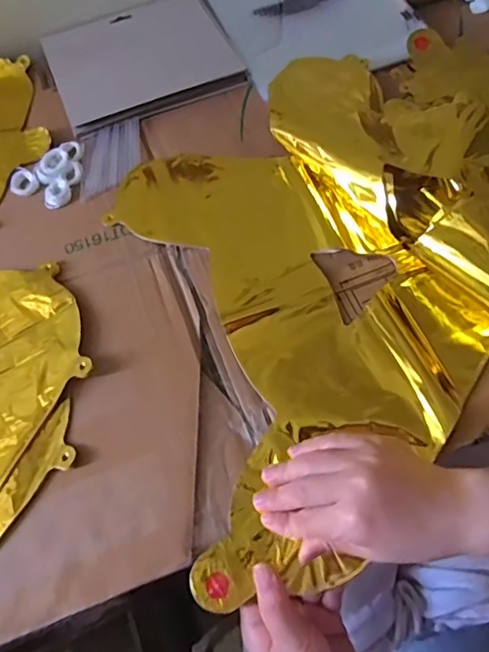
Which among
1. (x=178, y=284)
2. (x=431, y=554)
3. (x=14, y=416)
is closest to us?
(x=431, y=554)

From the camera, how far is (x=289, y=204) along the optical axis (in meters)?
0.469

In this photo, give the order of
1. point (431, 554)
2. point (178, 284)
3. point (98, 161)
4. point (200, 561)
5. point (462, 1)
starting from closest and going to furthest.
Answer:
point (431, 554), point (200, 561), point (178, 284), point (98, 161), point (462, 1)

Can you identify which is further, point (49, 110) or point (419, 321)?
point (49, 110)

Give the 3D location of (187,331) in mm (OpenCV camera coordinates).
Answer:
(-48, 3, 435)

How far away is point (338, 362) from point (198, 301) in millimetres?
129

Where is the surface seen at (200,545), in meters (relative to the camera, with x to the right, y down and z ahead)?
(-0.030, 0.150, 0.372)

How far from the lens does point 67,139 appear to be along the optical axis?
0.525 metres

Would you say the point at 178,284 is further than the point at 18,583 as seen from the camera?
Yes

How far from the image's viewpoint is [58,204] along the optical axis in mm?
495

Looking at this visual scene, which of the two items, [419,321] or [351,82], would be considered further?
[351,82]

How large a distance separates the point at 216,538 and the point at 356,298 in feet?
0.706

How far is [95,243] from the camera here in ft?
1.564

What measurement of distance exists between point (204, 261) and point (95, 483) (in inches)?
7.89

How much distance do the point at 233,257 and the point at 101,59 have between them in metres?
0.360

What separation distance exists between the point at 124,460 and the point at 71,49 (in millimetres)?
499

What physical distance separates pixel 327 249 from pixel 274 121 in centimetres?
14.0

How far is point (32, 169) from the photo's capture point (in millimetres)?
511

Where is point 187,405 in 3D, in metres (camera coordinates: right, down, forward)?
(-0.045, 0.060, 0.411)

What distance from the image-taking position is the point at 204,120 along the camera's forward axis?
1.786 ft

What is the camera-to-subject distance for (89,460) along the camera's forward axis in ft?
1.295

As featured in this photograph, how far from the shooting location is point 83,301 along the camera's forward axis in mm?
445

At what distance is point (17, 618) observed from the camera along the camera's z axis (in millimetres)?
362
